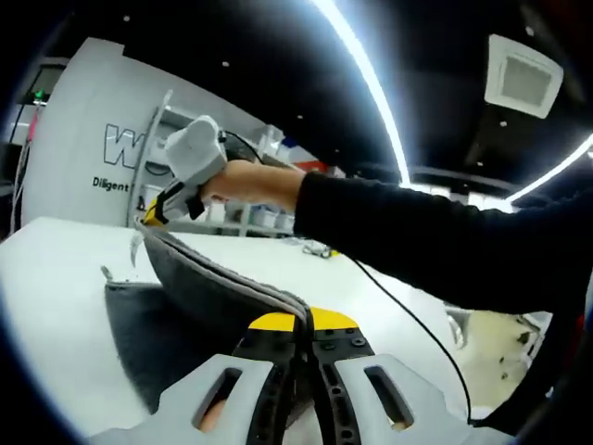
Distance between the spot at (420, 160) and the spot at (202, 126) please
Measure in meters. 4.95 m
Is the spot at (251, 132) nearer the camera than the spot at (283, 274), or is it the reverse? the spot at (283, 274)
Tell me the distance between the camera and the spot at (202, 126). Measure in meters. 0.18 m
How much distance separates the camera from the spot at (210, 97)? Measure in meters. 2.40 m
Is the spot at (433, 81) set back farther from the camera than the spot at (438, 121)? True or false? false
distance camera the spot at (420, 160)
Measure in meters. 3.90 m
